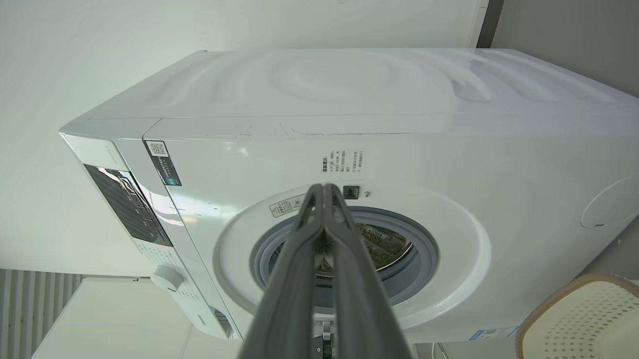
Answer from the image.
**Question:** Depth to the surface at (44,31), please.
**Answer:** 71.1 cm

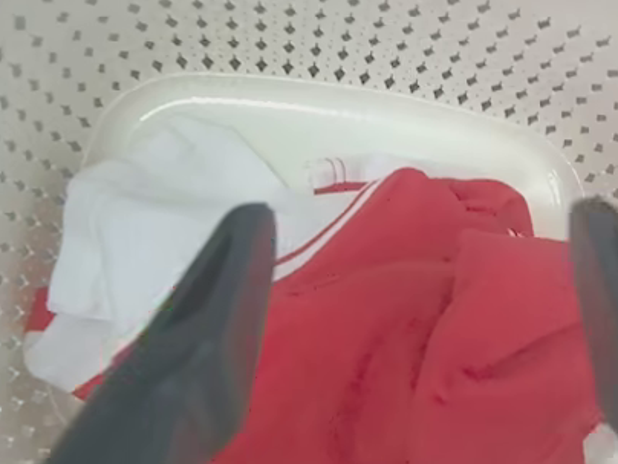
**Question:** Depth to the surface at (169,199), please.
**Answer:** 36.2 cm

